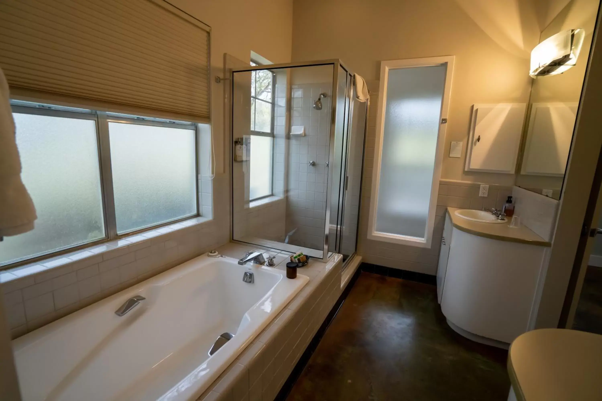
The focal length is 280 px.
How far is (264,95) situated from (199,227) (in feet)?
4.60

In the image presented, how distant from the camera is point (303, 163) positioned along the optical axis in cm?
302

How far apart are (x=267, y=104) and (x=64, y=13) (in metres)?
1.71

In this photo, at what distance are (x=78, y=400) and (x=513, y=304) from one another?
252 centimetres

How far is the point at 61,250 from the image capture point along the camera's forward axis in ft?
4.71

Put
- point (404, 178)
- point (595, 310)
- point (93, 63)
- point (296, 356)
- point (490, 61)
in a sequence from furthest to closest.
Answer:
point (404, 178)
point (490, 61)
point (595, 310)
point (296, 356)
point (93, 63)

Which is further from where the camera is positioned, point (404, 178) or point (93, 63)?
point (404, 178)

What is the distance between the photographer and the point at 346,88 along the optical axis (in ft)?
7.76

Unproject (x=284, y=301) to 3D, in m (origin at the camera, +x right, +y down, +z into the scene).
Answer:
(-0.09, 0.56, 1.58)

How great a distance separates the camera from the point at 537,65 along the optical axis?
2.20 m

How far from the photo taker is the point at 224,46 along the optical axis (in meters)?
2.16

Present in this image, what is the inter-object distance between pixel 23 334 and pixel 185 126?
146cm

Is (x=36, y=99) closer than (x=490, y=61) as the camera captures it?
Yes

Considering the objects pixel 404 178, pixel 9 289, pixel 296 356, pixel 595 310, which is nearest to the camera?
pixel 9 289

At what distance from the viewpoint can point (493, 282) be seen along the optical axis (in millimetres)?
1957

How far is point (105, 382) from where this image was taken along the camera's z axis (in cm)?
132

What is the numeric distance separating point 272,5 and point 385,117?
1580 millimetres

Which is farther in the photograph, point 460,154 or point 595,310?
point 460,154

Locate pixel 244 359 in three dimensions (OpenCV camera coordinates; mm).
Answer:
(-236, 666, 1177)

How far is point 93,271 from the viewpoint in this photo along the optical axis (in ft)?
4.80

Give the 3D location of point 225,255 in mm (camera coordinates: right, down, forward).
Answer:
(-588, 426, 2186)

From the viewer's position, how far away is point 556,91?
1.99m

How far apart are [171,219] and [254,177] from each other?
95 cm
